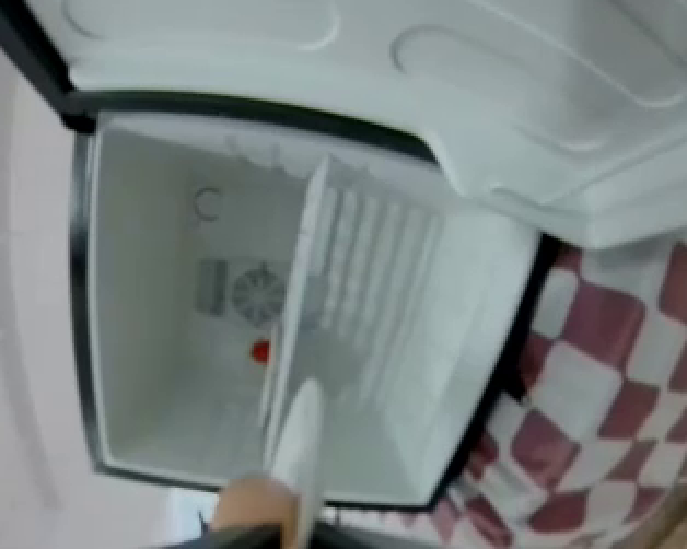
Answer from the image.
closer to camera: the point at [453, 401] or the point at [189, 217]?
The point at [453, 401].
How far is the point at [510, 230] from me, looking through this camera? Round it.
Roughly 35 centimeters.
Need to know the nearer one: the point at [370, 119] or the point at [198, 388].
The point at [370, 119].
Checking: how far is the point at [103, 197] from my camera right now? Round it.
Roughly 25 centimeters.
